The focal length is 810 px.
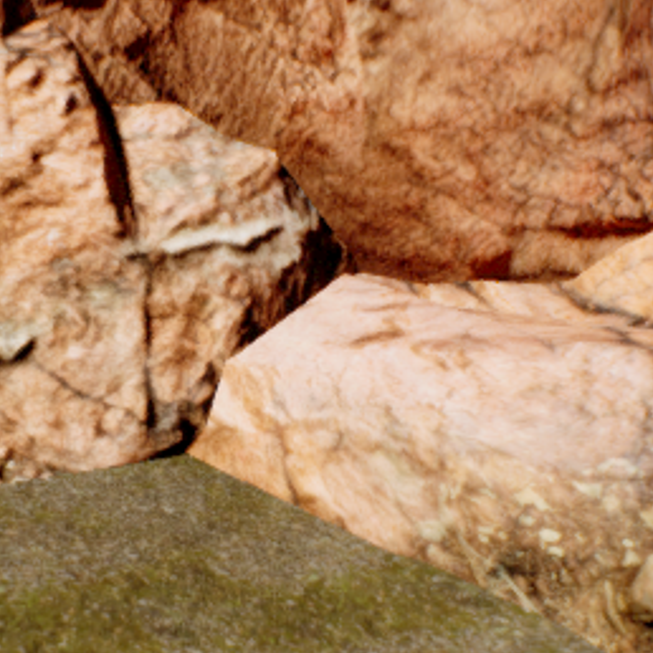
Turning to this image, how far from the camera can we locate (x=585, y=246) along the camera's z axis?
12118 mm

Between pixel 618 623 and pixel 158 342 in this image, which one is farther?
pixel 158 342

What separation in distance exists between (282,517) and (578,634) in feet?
10.0

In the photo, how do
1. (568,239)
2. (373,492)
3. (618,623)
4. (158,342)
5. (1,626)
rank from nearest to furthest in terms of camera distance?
1. (1,626)
2. (618,623)
3. (373,492)
4. (158,342)
5. (568,239)

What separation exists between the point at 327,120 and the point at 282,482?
187 inches

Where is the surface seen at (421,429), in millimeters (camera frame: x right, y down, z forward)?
(930, 1093, 8606)

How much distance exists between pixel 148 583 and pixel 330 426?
2784 mm

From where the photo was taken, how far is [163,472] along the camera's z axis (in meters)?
9.08

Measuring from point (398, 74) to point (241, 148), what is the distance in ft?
7.09

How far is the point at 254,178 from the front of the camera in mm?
10734

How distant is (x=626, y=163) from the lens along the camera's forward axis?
37.9ft

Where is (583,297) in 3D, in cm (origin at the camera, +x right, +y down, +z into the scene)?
(348, -35, 1213)

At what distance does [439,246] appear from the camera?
1192 centimetres

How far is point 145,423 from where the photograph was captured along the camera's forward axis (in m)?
9.11

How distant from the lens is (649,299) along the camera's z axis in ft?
37.6

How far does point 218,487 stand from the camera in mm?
9039

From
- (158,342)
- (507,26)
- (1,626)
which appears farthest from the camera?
(507,26)

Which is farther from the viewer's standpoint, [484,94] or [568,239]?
[568,239]

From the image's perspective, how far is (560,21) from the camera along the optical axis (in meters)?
10.5

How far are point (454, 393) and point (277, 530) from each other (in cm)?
243

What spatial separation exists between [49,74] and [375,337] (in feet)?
16.7

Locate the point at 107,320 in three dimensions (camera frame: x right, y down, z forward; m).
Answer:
(-2.53, -0.06, 9.03)

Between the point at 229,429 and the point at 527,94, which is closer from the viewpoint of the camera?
the point at 229,429
